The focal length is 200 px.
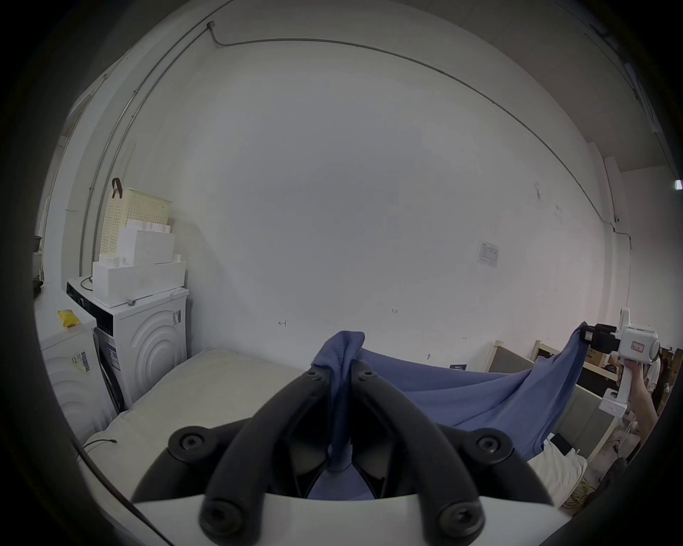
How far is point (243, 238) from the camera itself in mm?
1091

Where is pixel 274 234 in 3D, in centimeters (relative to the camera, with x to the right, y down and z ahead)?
(-38.6, -22.6, 110.8)

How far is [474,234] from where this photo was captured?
1.220m

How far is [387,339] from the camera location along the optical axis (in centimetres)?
120.0

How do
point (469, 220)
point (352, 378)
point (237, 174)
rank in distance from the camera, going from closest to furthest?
point (352, 378)
point (237, 174)
point (469, 220)

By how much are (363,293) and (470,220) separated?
92.5 cm

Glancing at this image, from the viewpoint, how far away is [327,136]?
3.564ft

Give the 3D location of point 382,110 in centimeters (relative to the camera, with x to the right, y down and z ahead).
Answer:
(28.5, -114.7, 109.5)

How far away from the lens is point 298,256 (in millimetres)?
1128

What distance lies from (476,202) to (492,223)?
0.709 ft

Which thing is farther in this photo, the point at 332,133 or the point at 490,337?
the point at 490,337

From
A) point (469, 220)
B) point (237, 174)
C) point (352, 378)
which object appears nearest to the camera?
point (352, 378)

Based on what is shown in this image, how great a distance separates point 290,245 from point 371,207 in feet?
1.716

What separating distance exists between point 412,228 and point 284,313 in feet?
3.040

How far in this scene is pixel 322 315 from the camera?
1.158 meters

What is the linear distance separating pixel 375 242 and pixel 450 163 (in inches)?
33.15

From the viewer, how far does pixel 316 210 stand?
3.673 ft

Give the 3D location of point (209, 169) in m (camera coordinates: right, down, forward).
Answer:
(-0.873, -0.692, 1.030)

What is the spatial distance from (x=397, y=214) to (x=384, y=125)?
65.2cm

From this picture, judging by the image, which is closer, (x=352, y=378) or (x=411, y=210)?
(x=352, y=378)

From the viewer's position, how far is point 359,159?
1116 millimetres

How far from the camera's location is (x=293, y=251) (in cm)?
112.3
